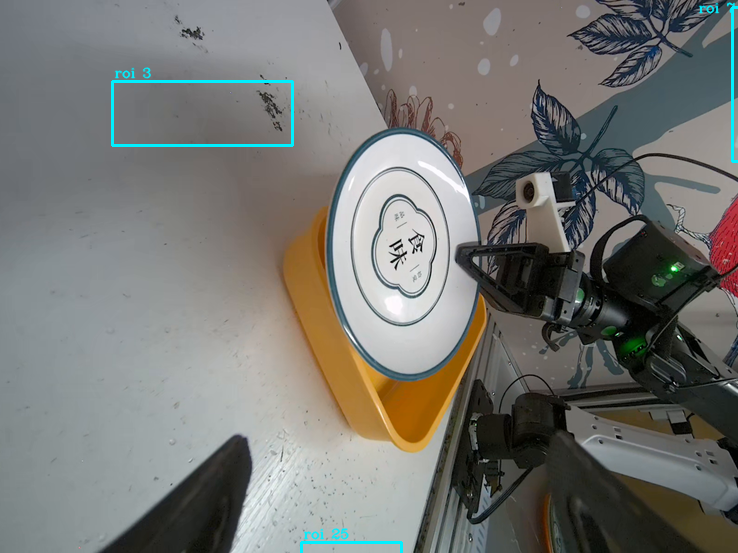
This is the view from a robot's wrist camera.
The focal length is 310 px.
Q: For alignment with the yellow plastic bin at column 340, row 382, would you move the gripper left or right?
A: left
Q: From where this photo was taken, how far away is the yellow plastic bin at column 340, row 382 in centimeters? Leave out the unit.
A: 30.1
